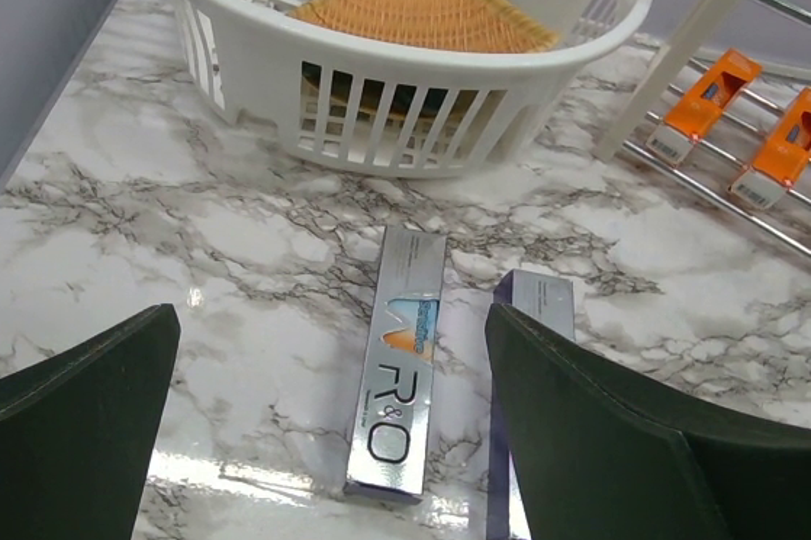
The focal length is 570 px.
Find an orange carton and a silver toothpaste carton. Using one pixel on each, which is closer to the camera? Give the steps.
Orange carton: at (689, 119), depth: about 50.1 cm
Silver toothpaste carton: at (393, 410), depth: about 35.7 cm
Depths: 35.7 < 50.1
Closer to the camera: silver toothpaste carton
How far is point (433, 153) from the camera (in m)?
0.47
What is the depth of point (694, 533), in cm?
6.0
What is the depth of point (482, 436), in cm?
39.7
